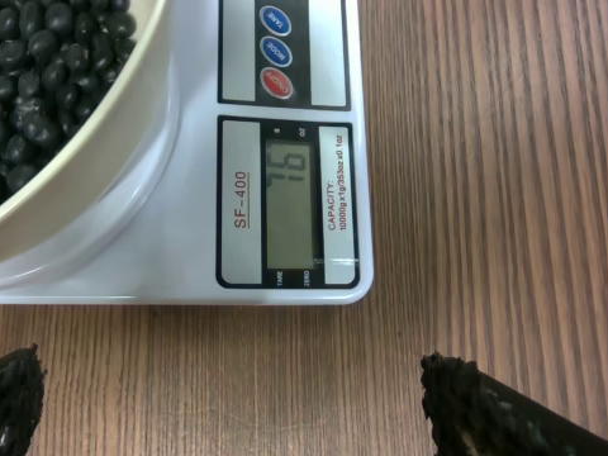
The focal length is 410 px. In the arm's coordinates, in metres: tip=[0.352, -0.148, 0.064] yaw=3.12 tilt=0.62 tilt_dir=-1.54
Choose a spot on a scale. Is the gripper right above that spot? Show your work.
Scale: at (229, 223)
Where the gripper would land: (246, 339)
Error right in the image ≈ -0.006 m
Error up in the image ≈ 0.045 m
Image right, in the arm's axes = (cos(yaw), sin(yaw)) = (cos(3.12), sin(3.12)) = (-1.000, 0.022)
Image up, in the arm's axes = (-sin(yaw), cos(yaw)) = (-0.022, -1.000)
Move = error right · image right + error up · image up = -0.006 · (-1.000, 0.022) + 0.045 · (-0.022, -1.000) = (0.005, -0.045) m
Goal = tip + move = (0.352, -0.148) + (0.005, -0.045) = (0.357, -0.193) m
Length of the move = √(0.005² + (-0.045)²) = 0.045 m
Lined up (within 0.02 m)? 0.045 ≥ 0.02, so no
